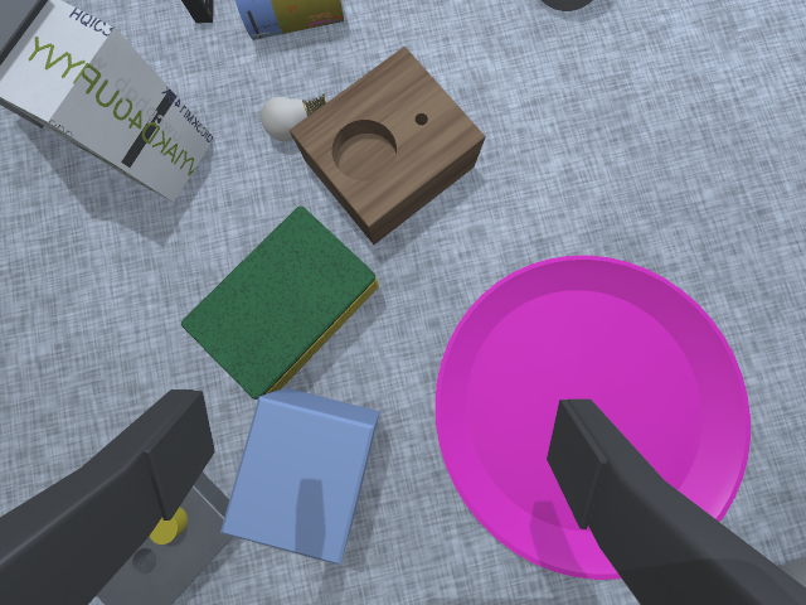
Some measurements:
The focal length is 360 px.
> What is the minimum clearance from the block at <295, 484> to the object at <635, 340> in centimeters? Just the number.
3.1
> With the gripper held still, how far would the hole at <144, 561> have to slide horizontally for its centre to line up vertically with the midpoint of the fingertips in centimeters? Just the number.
15.8
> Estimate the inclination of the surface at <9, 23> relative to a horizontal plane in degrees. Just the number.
41
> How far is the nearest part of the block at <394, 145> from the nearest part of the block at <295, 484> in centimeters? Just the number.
9.5
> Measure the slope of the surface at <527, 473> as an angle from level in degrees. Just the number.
0
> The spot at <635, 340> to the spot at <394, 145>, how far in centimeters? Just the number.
18.0
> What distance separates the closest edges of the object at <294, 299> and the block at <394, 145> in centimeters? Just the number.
1.5
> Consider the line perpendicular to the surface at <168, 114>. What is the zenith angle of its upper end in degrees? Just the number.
90
